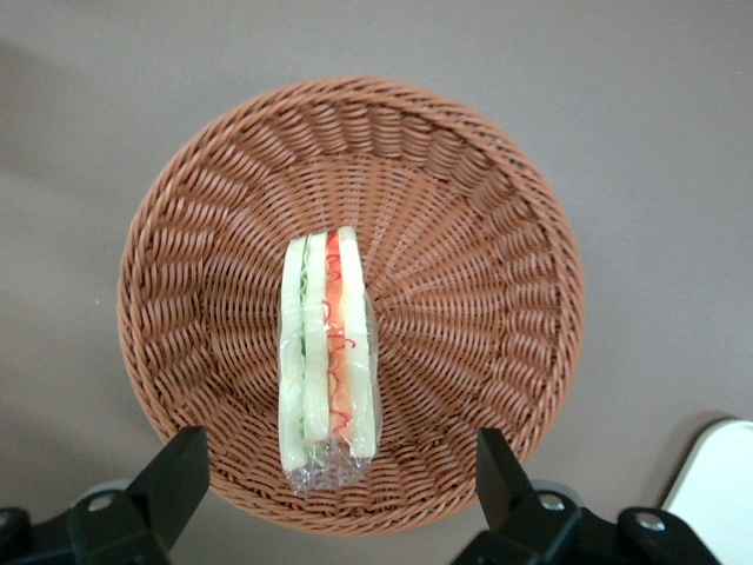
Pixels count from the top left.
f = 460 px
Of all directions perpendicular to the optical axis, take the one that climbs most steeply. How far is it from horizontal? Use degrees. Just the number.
7
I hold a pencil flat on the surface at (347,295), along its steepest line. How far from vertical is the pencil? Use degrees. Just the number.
51
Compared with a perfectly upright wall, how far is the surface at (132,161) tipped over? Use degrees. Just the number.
90
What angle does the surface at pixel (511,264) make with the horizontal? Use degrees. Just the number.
61
